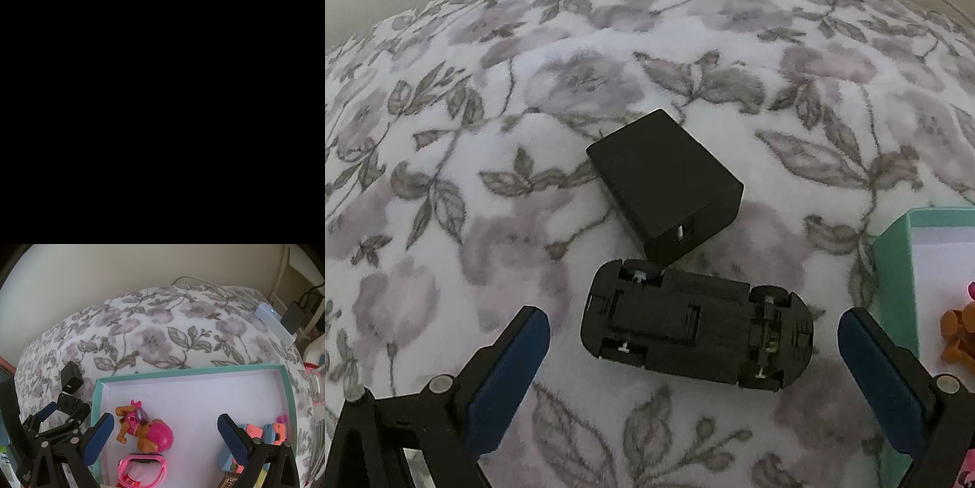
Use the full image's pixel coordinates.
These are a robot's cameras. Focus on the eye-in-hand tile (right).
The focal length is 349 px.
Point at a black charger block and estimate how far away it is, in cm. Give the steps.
Location: (664, 184)
Edges: (620, 210), (712, 154)
Apparent size = sqrt((712 - 620)^2 + (210 - 154)^2) = 108 px
True size ≈ 4.0 cm
Depth = focal length * true size / apparent size = 349 * 4.0 / 108 = 12.9 cm
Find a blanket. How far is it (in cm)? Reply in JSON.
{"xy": [466, 173], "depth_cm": 15.7}
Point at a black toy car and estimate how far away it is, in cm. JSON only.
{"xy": [696, 333], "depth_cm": 10.4}
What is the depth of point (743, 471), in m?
0.10
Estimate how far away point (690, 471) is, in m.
0.10
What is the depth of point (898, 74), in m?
0.21
